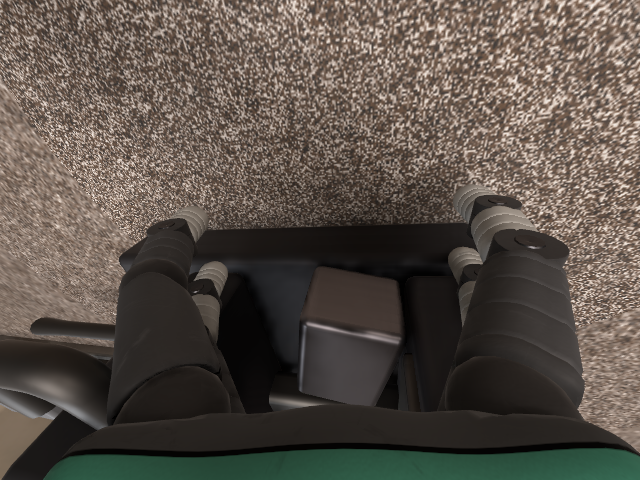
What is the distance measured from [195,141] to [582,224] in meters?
0.29

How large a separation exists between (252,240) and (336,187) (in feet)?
0.27

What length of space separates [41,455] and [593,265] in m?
0.34

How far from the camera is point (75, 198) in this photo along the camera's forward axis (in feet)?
0.80

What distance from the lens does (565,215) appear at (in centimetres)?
16.7

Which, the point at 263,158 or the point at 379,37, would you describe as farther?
the point at 263,158

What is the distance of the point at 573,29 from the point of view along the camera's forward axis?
4.64 inches

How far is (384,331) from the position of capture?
0.12 m

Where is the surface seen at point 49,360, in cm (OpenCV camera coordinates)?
(-9.5, 4.2, 8.3)

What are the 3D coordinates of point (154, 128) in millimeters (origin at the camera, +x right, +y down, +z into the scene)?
(-130, -88, 186)

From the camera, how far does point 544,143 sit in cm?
14.6

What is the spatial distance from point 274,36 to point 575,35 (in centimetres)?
15.8

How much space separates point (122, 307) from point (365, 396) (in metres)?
0.16

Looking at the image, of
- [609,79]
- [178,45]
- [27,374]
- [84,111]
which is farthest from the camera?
[84,111]

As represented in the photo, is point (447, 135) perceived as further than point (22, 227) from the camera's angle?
No

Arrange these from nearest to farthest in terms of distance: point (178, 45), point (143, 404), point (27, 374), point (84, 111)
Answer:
point (143, 404), point (27, 374), point (178, 45), point (84, 111)

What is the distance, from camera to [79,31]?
15.8 centimetres

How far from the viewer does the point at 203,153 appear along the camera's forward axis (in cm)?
19.1

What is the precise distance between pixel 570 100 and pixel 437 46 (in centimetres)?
8.1

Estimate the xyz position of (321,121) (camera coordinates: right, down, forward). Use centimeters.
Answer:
(0.1, -8.1, 16.2)

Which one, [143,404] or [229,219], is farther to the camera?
[229,219]

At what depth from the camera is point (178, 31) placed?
14.8cm

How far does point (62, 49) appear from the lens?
0.17 m
